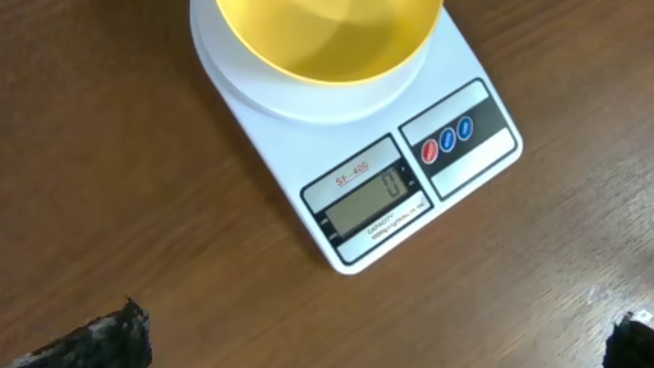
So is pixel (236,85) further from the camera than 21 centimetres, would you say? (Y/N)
Y
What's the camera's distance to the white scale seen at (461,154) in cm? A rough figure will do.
32 centimetres
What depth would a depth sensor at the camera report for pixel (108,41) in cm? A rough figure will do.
32 centimetres
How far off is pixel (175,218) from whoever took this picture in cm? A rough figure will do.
31 centimetres
